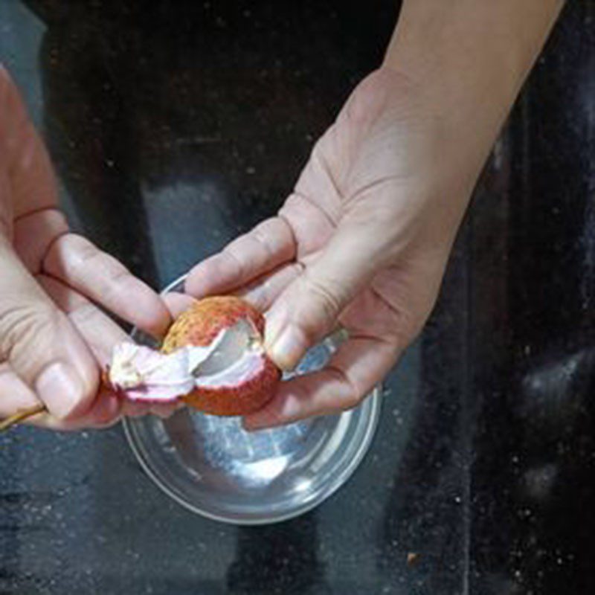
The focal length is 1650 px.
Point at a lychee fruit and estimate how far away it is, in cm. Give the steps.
Location: (203, 361)
Endpoints: (108, 375), (264, 351)
Size in pixels = sqrt((264 - 108)**2 + (375 - 351)**2) = 158 px
Actual size ~ 5.2 cm
Distance from the camera = focal length * actual size / size in pixels = 1650 * 5.2 / 158 = 54.3 cm
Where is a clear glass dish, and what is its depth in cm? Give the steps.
Location: (253, 458)
Endpoints: (141, 465), (369, 445)
Size in pixels = sqrt((369 - 141)**2 + (465 - 445)**2) = 229 px
Actual size ~ 9.2 cm
Distance from the camera = focal length * actual size / size in pixels = 1650 * 9.2 / 229 = 66.3 cm
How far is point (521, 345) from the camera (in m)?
0.70
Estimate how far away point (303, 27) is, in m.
0.73
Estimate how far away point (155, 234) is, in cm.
69.2
